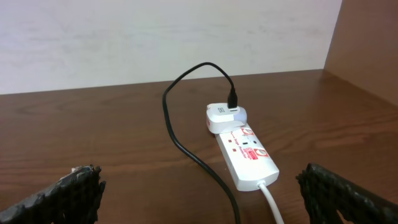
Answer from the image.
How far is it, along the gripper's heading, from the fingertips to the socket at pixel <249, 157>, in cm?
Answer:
About 16.9 centimetres.
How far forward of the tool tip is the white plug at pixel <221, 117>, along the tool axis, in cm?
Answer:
About 23.5 centimetres.
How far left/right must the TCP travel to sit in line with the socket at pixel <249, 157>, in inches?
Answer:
Right 2.9 inches.
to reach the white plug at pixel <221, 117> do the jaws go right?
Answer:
Yep.
